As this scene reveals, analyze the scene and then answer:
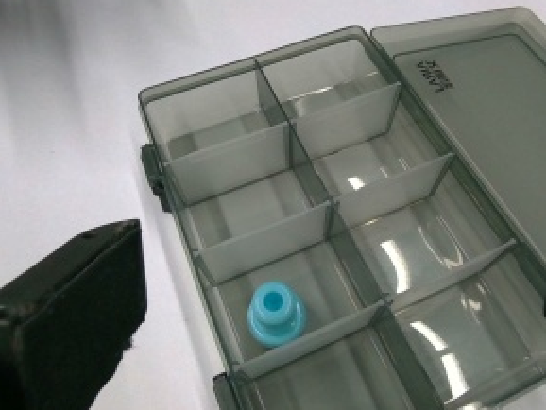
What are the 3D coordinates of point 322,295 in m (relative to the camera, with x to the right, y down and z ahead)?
(0.025, 0.045, 0.202)

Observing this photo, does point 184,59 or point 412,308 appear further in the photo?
point 184,59

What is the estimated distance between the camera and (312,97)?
26.0cm

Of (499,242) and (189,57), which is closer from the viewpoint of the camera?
(499,242)

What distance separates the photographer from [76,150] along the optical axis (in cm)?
25.4

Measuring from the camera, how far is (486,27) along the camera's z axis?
0.268 m

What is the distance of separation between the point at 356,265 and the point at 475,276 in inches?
2.64

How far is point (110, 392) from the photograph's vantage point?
0.189 m

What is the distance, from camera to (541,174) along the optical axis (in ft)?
0.727

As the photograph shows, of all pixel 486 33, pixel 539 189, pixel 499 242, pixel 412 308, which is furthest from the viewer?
pixel 486 33

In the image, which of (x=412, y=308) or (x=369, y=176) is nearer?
(x=412, y=308)

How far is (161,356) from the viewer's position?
195 mm

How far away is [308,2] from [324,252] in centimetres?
20.1

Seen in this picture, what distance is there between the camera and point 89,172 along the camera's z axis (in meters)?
0.246

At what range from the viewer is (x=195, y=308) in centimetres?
20.5

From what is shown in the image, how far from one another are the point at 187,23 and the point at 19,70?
0.117 metres

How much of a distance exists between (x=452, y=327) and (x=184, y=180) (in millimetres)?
149

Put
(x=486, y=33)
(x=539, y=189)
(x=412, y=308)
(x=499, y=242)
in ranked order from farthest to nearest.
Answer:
1. (x=486, y=33)
2. (x=539, y=189)
3. (x=412, y=308)
4. (x=499, y=242)

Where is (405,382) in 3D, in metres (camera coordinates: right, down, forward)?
(0.057, 0.077, 0.173)

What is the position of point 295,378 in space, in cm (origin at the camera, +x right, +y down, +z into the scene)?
(1.1, 7.8, 18.5)

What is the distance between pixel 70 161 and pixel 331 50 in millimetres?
166

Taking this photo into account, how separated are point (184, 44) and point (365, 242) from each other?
19.0 centimetres

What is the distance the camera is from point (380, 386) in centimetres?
18.1
